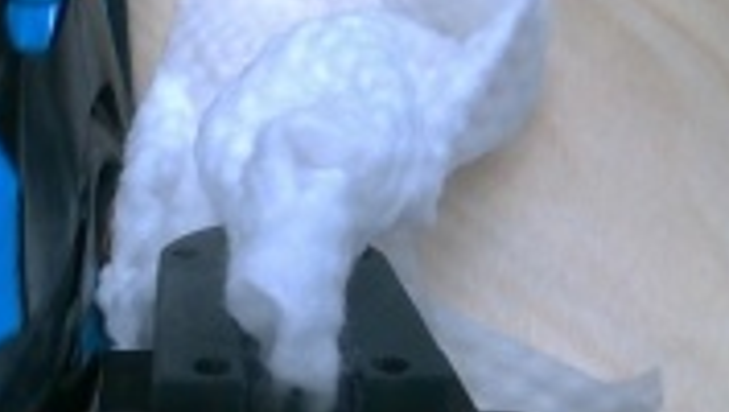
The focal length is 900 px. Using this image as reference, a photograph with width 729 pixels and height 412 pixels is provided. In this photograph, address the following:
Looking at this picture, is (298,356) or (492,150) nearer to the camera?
(298,356)

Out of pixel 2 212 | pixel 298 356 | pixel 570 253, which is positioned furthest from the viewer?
pixel 570 253

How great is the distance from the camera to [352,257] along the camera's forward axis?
0.082 m

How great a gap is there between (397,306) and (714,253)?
5.6 cm

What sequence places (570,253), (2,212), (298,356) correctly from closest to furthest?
(298,356) < (2,212) < (570,253)

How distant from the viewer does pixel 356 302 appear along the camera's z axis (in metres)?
0.079

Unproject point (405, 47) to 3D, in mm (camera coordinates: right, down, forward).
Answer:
(3, -15, 90)

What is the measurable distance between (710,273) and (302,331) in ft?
0.211

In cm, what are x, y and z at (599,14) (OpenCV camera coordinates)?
(3.1, -2.6, 13.3)

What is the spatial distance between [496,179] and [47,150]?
2.32 inches

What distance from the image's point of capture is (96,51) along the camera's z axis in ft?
0.375

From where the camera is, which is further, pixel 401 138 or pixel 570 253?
pixel 570 253

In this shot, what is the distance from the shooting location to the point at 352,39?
87 mm

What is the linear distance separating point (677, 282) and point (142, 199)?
66 millimetres

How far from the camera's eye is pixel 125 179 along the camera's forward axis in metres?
0.100

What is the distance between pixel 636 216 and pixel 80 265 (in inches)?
2.76

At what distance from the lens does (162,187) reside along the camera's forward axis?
95 mm

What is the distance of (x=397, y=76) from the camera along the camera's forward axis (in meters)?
0.085

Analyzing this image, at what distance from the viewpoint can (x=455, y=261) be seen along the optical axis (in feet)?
0.395

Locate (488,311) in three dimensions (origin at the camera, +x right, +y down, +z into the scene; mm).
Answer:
(15, 13, 117)

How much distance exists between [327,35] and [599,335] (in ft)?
0.176

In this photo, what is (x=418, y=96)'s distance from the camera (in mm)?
86

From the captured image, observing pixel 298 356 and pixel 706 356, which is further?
pixel 706 356
